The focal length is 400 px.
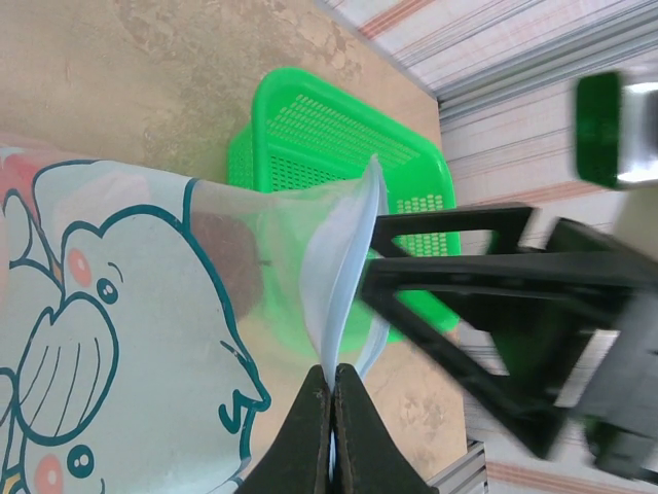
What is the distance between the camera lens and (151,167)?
35.4 centimetres

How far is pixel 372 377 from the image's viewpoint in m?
0.553

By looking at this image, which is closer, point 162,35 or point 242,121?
point 162,35

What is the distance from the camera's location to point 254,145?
0.329 meters

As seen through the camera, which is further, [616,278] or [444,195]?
[444,195]

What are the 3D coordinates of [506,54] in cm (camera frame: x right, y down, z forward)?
(35.3, -37.0, 77.2)

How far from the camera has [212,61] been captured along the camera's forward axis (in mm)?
422

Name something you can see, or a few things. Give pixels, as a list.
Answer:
- thin pale-blue zipper (349,260)

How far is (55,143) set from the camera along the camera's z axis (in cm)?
30.0

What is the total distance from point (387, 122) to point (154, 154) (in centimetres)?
27.2

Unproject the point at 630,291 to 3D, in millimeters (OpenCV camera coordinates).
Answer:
(84, 13, 109)

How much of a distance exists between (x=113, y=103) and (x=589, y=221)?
2.492ft

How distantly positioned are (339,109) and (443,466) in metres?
0.595

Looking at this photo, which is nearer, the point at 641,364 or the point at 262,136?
the point at 641,364

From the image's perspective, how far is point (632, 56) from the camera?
0.692 meters

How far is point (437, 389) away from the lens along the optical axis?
2.251 feet

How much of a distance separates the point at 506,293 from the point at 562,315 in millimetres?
25

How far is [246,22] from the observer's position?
46.8cm
